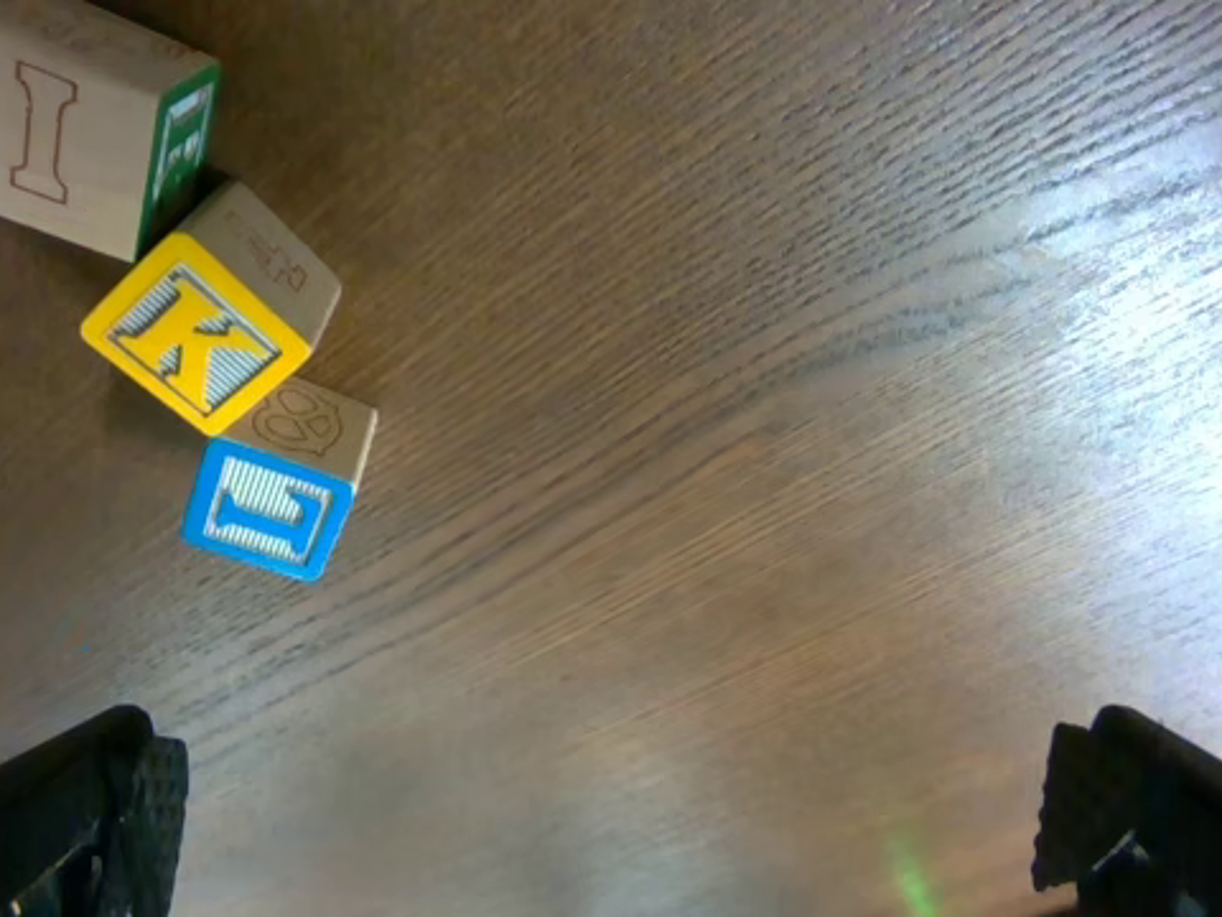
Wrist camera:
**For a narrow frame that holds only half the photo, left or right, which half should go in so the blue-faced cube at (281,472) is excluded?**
Right.

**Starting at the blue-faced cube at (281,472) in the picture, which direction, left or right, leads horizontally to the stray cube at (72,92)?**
Left.

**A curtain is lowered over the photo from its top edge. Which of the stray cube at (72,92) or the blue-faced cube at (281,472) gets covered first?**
The stray cube.

